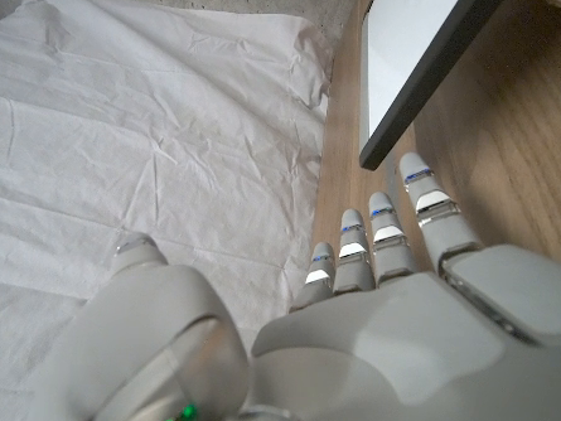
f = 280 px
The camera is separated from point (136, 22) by 31 inches.
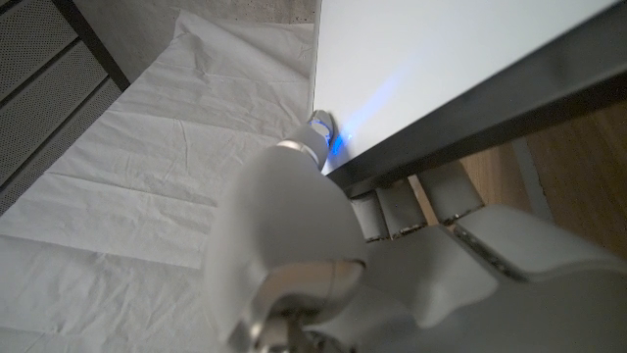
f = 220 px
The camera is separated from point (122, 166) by 19 inches.
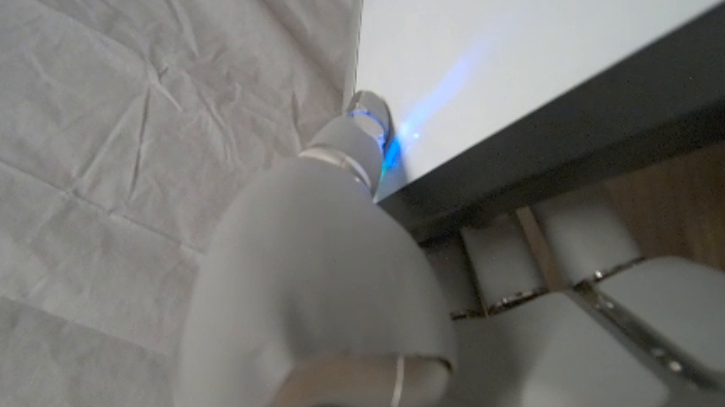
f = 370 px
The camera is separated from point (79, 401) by 13 inches.
